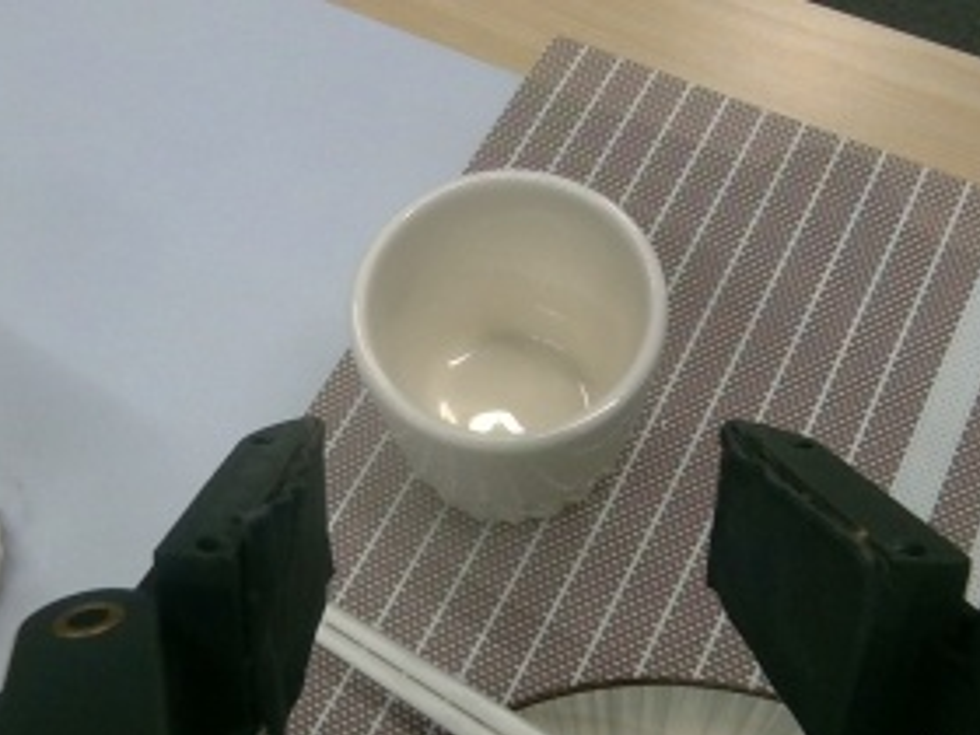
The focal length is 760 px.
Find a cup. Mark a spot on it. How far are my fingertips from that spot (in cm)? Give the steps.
Where the fingertips would meet: pixel (511, 464), depth ≈ 11.2 cm
Cup: pixel (509, 295), depth ≈ 20.1 cm
Ahead = object depth − fingertip depth = 20.1 − 11.2 = 8.9 cm
Right of the fingertips ≈ 0.7 cm
Down from the fingertips ≈ -3.9 cm
Total distance = √(ahead² + right² + down²) = √(8.9² + 0.7² + (-3.9)²) = 9.7 cm
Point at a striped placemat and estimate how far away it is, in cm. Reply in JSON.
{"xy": [911, 320], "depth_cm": 21.5}
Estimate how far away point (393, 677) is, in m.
0.16
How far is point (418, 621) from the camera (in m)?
0.20
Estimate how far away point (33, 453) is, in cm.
22.7
